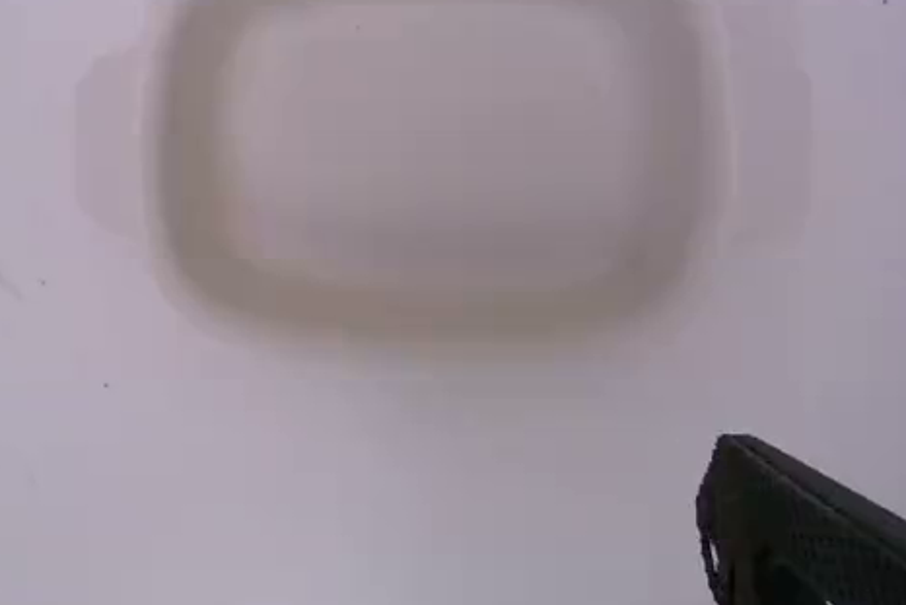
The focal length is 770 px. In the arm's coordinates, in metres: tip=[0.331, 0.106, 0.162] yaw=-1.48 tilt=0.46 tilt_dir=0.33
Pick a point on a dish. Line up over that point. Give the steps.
Dish: pixel (168, 119)
Going straight down, the gripper lands at: (409, 293)
Error right in the image ≈ -0.082 m
Error up in the image ≈ 0.064 m
Image right, in the arm's axes = (cos(yaw), sin(yaw)) = (cos(-1.48), sin(-1.48)) = (0.091, -0.996)
Image up, in the arm's axes = (-sin(yaw), cos(yaw)) = (0.996, 0.091)
Move = error right · image right + error up · image up = -0.082 · (0.091, -0.996) + 0.064 · (0.996, 0.091) = (0.056, 0.087) m
Target = tip + move = (0.331, 0.106) + (0.056, 0.087) = (0.387, 0.193) m
Length of the move = √(0.056² + 0.087²) = 0.103 m
Lined up before the move (within 0.02 m)? 0.103 ≥ 0.02, so no
